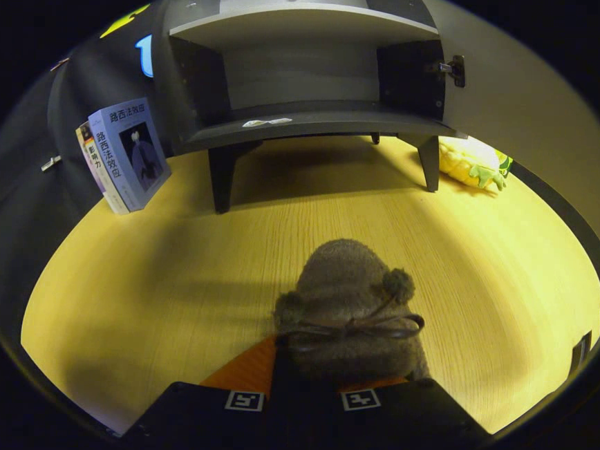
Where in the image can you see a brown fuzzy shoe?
[344,294]

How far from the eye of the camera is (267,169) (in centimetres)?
40.8

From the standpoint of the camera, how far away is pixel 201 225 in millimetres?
290

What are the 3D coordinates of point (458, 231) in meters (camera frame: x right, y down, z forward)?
(0.204, 0.005, 0.241)

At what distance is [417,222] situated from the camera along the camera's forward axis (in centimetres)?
26.1

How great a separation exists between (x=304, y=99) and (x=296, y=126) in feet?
0.94

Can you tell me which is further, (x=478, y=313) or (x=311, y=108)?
(x=311, y=108)

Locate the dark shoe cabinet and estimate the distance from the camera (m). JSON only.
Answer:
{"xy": [306, 121], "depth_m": 0.222}

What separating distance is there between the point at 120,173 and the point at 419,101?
1.704 feet

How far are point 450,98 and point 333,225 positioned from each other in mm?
248

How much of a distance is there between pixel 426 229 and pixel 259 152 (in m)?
0.39

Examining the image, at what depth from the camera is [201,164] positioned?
47.7 cm

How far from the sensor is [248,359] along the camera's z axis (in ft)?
0.32

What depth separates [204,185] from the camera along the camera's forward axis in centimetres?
38.9

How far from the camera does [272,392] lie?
66 mm

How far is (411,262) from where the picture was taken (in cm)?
21.2

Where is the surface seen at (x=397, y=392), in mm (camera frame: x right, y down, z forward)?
(36, 70, 55)

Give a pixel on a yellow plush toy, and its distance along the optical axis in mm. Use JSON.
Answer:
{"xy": [472, 163], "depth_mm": 278}

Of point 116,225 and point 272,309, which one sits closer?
point 272,309

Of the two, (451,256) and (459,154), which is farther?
(459,154)
